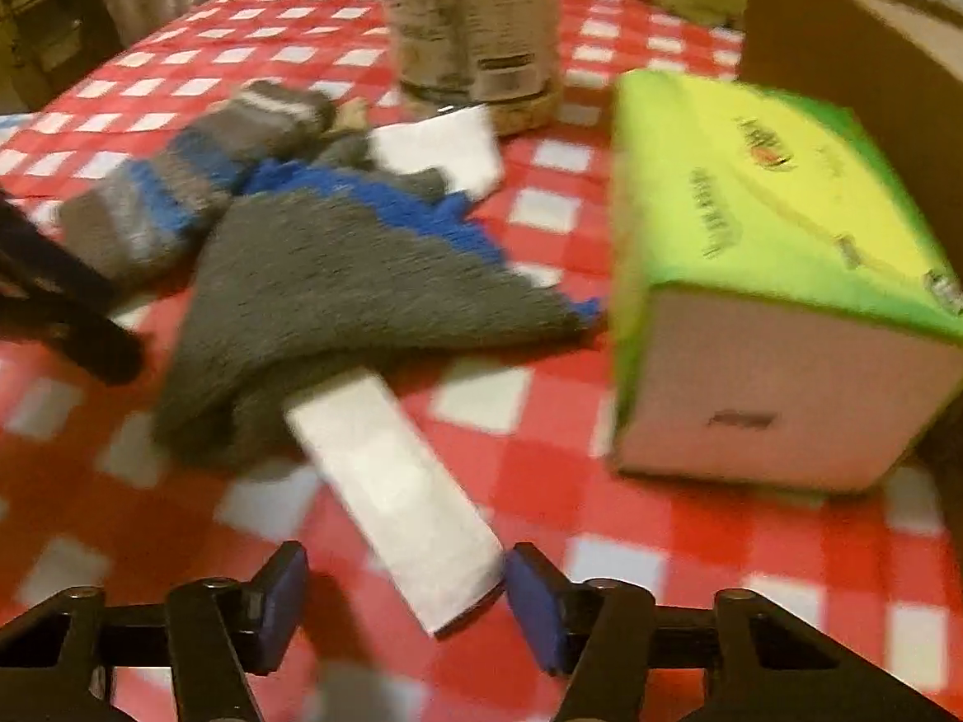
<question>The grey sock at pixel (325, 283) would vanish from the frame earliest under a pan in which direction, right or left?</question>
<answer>right</answer>
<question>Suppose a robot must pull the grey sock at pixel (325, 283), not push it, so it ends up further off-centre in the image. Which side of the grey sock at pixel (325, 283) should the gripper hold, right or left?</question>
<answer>left</answer>
